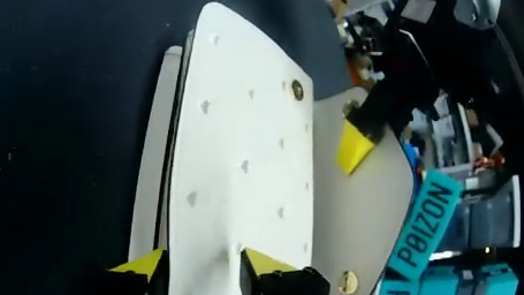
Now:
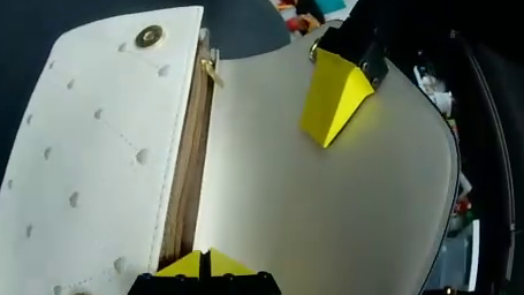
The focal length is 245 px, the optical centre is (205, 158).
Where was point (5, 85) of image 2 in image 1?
[86, 91]
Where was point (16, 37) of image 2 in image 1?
[85, 26]
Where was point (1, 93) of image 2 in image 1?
[84, 102]
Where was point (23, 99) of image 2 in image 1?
[118, 106]
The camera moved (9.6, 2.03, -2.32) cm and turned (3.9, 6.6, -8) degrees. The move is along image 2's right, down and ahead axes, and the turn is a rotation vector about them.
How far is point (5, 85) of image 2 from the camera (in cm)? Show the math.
Same point in image 1: (86, 91)
Lens distortion: too large to triangulate
Estimated depth ≈ 16.1 cm
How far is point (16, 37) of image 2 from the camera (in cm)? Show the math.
Same point in image 1: (85, 26)
Lens distortion: too large to triangulate
Estimated depth ≈ 16.5 cm
